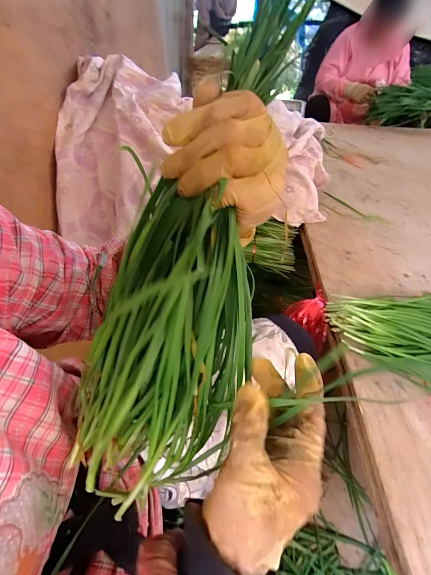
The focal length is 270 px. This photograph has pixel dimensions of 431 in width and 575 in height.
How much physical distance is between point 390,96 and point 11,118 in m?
1.530

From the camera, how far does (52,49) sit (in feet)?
1.999

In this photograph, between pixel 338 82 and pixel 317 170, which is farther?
pixel 338 82

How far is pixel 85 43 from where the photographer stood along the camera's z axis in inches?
28.90

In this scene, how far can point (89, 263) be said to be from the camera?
0.308 meters

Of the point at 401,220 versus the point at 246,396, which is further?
the point at 401,220

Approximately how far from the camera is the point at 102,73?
690 mm

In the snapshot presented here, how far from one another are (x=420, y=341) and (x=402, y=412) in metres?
0.116

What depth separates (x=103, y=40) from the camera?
80.1 centimetres

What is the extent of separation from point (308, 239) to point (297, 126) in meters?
0.305

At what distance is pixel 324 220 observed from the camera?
2.384 ft

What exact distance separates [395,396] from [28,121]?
880 mm

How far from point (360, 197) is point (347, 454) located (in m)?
0.696

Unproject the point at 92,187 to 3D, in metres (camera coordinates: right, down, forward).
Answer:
(-0.347, -0.286, 0.717)

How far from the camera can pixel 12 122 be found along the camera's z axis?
53.2 centimetres

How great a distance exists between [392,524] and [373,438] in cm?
8.1

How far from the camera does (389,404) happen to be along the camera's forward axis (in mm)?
413

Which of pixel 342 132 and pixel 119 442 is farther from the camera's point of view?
pixel 342 132

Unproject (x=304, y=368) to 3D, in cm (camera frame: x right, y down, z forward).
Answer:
(7.2, 6.4, 23.7)

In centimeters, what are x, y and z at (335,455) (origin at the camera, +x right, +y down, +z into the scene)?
(28.6, 39.4, 72.3)

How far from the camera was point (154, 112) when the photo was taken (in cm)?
70.4

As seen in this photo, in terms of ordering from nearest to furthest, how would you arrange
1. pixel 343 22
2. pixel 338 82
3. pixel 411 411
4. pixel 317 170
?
pixel 411 411
pixel 317 170
pixel 338 82
pixel 343 22

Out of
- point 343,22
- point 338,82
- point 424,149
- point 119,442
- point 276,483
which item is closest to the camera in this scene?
point 276,483
